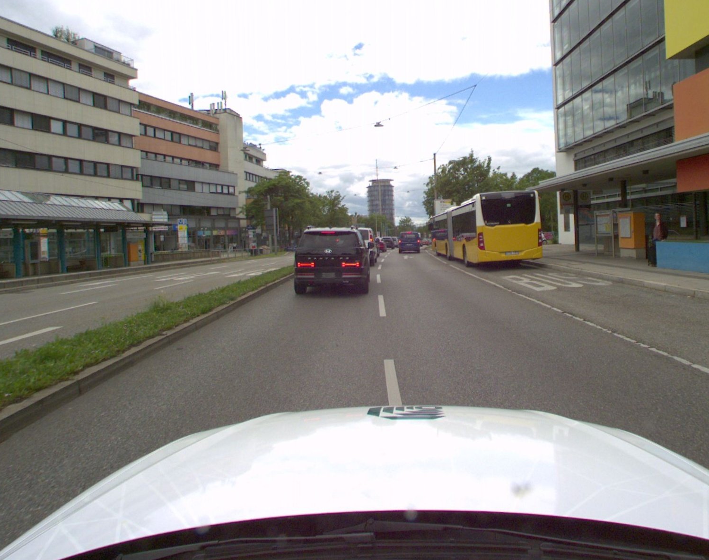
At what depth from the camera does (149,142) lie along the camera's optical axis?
67.5m

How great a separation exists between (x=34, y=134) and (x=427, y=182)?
4087cm

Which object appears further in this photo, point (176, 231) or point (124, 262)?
point (176, 231)

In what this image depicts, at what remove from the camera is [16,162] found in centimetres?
4547

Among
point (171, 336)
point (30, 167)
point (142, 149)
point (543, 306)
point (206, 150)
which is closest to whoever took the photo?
point (171, 336)

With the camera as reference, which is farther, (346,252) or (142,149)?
(142,149)

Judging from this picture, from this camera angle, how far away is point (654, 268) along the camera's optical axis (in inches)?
505

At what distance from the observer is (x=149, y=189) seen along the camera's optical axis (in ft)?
213

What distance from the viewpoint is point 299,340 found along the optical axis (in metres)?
6.94

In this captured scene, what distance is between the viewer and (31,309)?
1207 centimetres

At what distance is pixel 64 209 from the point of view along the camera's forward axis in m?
31.8

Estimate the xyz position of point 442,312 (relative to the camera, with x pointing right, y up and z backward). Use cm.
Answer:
(174, -61, -886)

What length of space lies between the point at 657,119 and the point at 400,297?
19406 millimetres

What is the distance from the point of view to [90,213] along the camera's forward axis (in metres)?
34.2

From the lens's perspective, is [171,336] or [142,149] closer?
[171,336]

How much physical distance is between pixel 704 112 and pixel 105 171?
5727cm

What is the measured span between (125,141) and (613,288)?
58500 millimetres

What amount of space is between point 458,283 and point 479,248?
13.3 ft

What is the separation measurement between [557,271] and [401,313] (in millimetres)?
8925

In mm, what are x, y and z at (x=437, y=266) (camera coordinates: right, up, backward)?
(3949, 637, -21074)

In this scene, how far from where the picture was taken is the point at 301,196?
73238 mm

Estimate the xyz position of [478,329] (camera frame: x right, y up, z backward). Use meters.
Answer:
(2.02, -0.78, -7.34)

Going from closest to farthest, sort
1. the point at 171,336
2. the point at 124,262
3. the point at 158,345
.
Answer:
the point at 158,345, the point at 171,336, the point at 124,262
